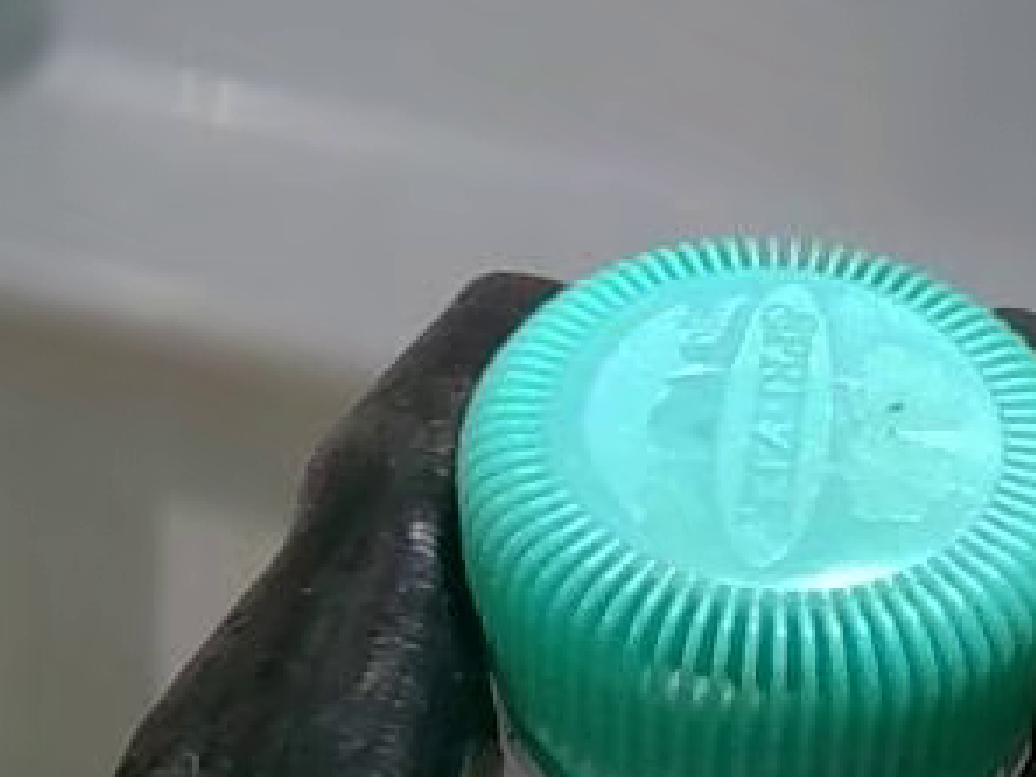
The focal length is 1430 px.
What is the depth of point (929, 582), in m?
0.066
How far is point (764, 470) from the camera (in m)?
0.069
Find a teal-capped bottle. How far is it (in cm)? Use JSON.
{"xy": [778, 484], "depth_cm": 6.9}
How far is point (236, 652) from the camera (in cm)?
6.4
